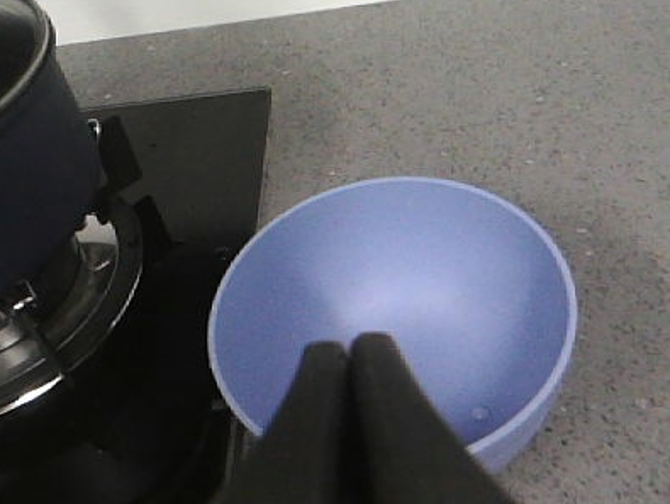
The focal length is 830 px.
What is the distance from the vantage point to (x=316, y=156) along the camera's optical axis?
52.6 cm

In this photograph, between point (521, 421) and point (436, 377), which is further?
point (436, 377)

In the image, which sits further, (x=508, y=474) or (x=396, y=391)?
(x=508, y=474)

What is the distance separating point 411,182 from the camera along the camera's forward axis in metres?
0.390

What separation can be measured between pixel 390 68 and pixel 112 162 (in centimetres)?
20.5

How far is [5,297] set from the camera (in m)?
0.393

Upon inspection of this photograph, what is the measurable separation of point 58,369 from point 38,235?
74mm

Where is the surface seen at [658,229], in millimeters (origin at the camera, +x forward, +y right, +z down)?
(437, 171, -12)

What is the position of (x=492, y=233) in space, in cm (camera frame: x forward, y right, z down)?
(37.7, 7.2, -0.9)

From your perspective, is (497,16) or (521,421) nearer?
(521,421)

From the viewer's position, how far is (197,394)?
410mm

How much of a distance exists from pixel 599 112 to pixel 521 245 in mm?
186

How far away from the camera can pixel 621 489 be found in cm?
34.8

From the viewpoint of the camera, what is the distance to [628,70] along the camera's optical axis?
0.532 m

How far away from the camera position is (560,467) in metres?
0.359

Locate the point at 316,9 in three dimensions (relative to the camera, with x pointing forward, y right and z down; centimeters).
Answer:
(65.5, -1.5, -19.5)

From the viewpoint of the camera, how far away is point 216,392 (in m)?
0.409

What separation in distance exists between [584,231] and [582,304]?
0.163 feet

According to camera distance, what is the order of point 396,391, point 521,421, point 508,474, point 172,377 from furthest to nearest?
point 172,377, point 508,474, point 521,421, point 396,391

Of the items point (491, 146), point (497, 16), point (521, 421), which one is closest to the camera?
point (521, 421)

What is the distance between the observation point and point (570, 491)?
0.351m

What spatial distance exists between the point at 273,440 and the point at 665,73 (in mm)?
505

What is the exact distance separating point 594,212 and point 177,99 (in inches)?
11.83
